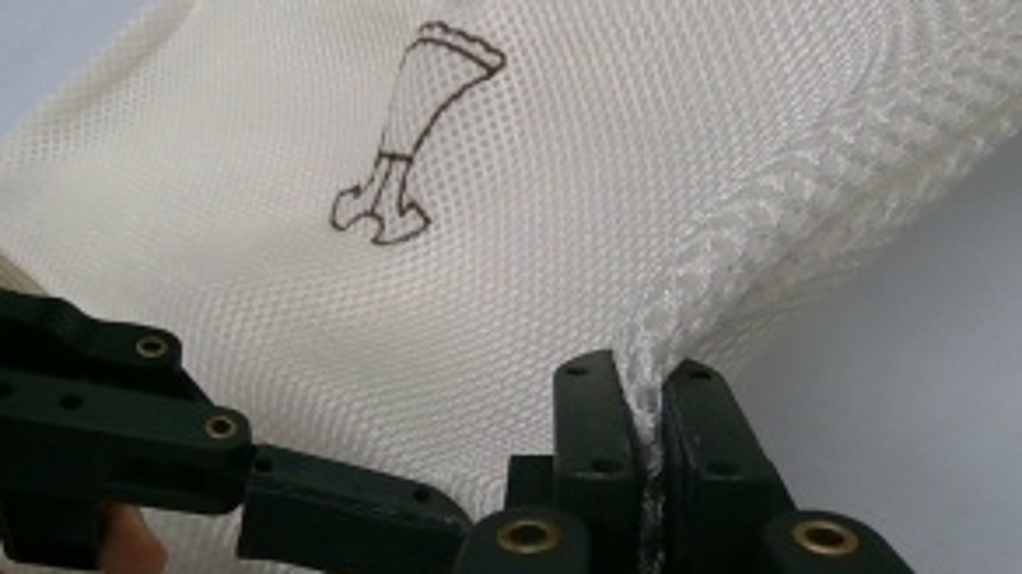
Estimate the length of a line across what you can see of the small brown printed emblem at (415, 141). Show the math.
Physical size: about 7.1 cm
Endpoints: (371, 235), (467, 33)
Apparent size = sqrt((467 - 371)^2 + (235 - 33)^2) = 224 px
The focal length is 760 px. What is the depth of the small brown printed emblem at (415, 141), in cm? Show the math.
Distance from the camera = focal length * physical size / apparent size = 760 * 7.1 / 224 = 24.1 cm
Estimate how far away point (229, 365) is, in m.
0.213
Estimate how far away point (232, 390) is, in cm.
20.9
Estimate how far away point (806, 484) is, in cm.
16.3
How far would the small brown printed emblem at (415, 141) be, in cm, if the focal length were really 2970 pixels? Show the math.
Distance from the camera = focal length * physical size / apparent size = 2970 * 7.1 / 224 = 94.1 cm
